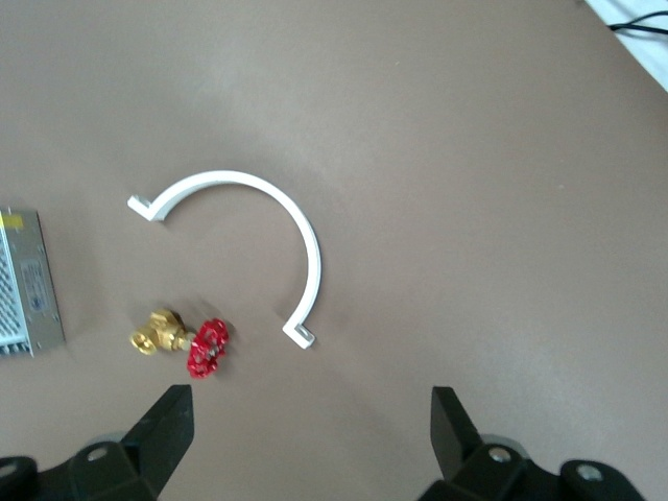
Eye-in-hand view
You point straight at the white clip near (285, 203) after moving 1.3 inches to the left and 3.6 inches up.
Distance from the claw tips to the red valve near (188, 340) is estimated at 8.5 inches.
The side of the gripper that the metal box near (26, 282) is on is the left.
Measured in the wrist cam image, the metal box near (26, 282)'s vertical distance from the end effector's aim line is 0.9 inches up.
